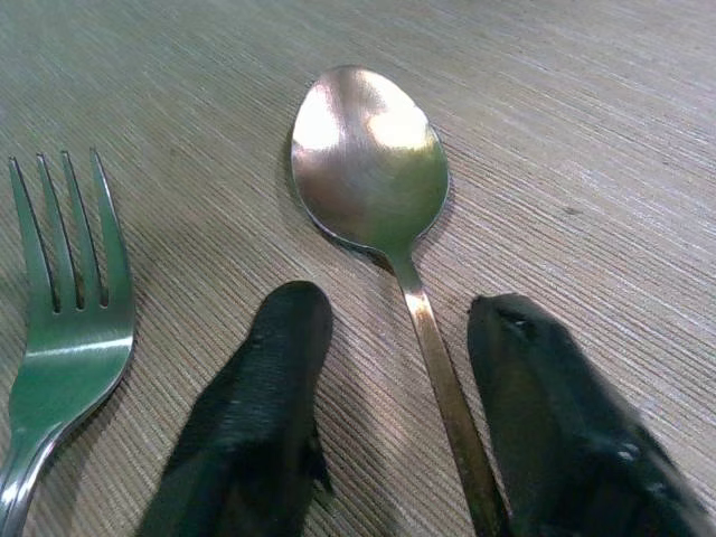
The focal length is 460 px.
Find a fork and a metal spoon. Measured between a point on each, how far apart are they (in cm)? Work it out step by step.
Fork: at (68, 324), depth ≈ 11.3 cm
Metal spoon: at (369, 156), depth ≈ 12.6 cm
Gap across the image ≈ 8.8 cm
Depth gap = 12.6 − 11.3 = 1.3 cm
Distance = √(gap across the image² + depth gap²) = √(8.8² + 1.3²) = 8.9 cm
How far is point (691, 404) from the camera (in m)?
0.098
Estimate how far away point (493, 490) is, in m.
0.082
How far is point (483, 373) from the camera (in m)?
0.088
